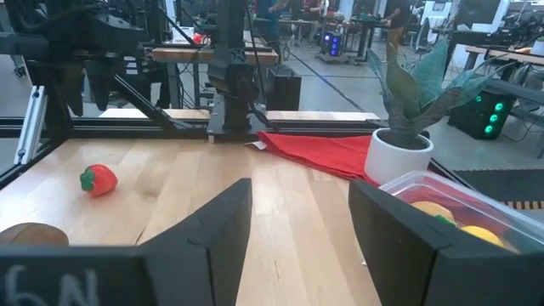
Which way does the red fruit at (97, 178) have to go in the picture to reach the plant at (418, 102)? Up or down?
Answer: up
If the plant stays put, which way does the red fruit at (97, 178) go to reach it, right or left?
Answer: right
